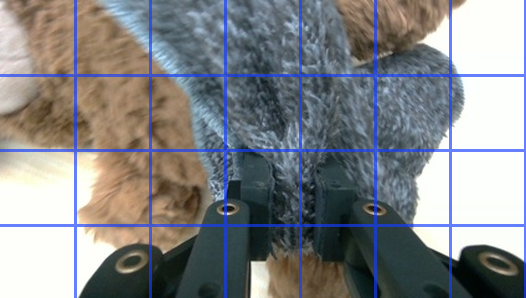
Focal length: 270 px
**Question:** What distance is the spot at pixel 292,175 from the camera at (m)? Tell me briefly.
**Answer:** About 0.089 metres from the camera.

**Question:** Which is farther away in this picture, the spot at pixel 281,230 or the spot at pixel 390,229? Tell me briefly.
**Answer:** The spot at pixel 281,230 is farther.

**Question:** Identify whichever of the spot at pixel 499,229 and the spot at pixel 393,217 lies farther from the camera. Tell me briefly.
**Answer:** My answer is the spot at pixel 499,229.

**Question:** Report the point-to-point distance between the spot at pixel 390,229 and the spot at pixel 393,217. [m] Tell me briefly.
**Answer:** My estimate is 0.006 metres.

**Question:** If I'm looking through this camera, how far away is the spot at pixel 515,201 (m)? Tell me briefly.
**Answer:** The spot at pixel 515,201 sits about 0.163 metres away.

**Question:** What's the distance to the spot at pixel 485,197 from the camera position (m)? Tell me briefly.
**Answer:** About 0.165 metres.

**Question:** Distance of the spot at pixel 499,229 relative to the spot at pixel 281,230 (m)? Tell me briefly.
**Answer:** 0.152 metres or so.

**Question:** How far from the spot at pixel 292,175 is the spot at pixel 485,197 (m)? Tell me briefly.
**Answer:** Just about 0.151 metres.

